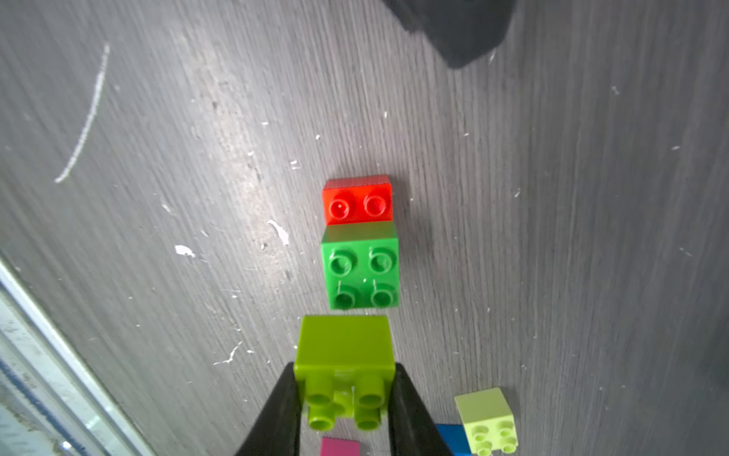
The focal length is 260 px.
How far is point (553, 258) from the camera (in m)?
0.142
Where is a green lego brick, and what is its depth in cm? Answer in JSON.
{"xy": [345, 358], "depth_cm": 8.1}
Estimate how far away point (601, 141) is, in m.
0.119
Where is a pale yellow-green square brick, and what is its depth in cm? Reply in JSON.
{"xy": [487, 417], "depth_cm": 16.8}
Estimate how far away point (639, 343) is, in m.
0.161
